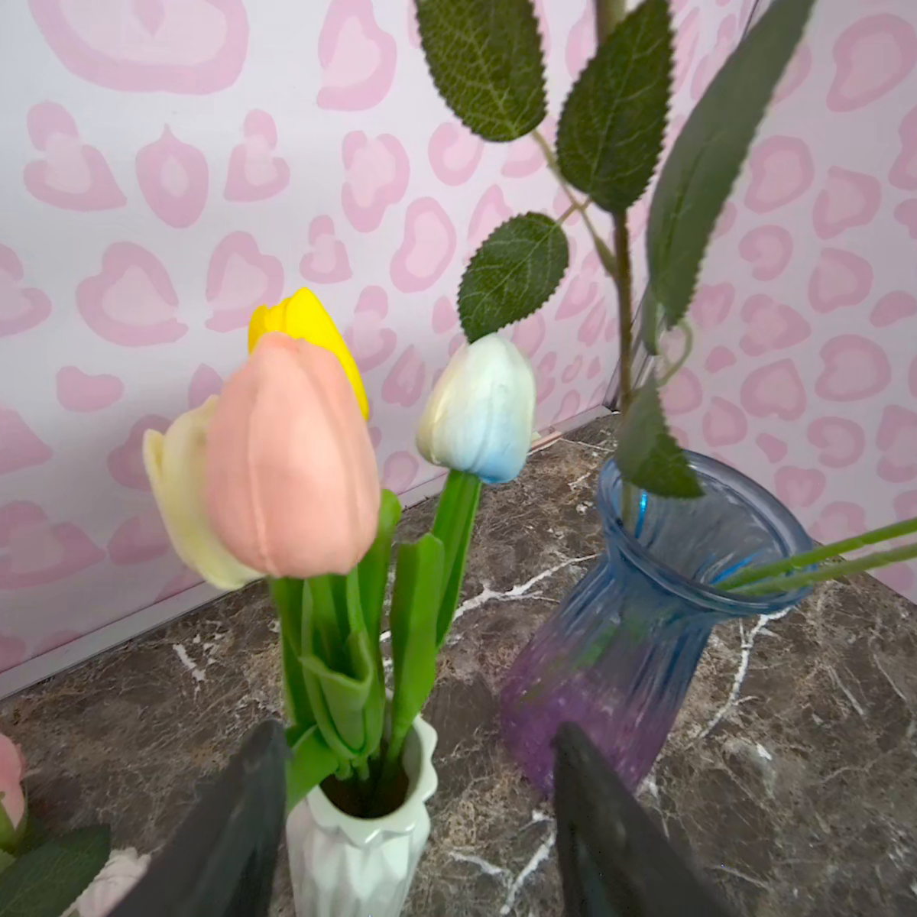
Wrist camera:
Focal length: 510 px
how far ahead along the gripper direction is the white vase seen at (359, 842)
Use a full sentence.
In the pointing direction, the distance still to close between the jaws and the white vase seen at (359, 842) is 3.5 cm.

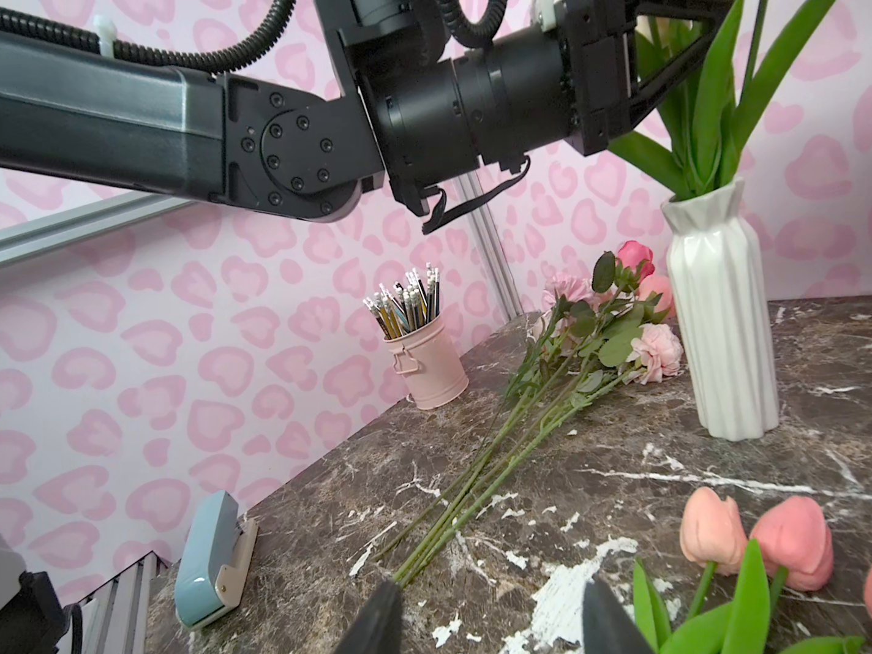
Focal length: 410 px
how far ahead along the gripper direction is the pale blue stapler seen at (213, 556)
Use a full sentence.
In the pointing direction, the distance still to close between the jaws and the pale blue stapler seen at (213, 556) is 22.1 cm.

